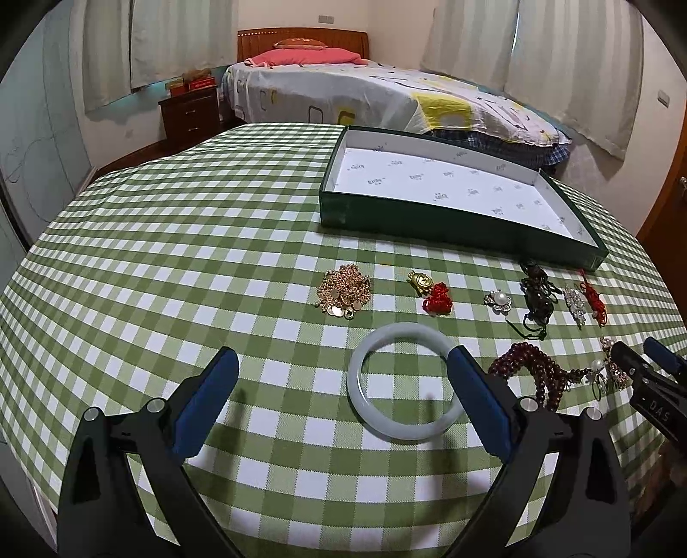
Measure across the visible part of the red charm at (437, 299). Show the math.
Real span ≈ 2.0 cm
Opposite edges: (437, 283), (437, 314)
Span in pixels = 314 − 283 = 31 px
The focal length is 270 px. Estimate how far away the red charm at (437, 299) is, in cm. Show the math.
Depth = focal length × real span / span in pixels = 270 × 2.0 / 31 = 17.4 cm
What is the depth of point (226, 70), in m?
1.505
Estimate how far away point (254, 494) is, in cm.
8.8
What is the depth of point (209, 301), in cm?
16.3
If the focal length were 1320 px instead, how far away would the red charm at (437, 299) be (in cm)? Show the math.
Depth = focal length × real span / span in pixels = 1320 × 2.0 / 31 = 85.2 cm
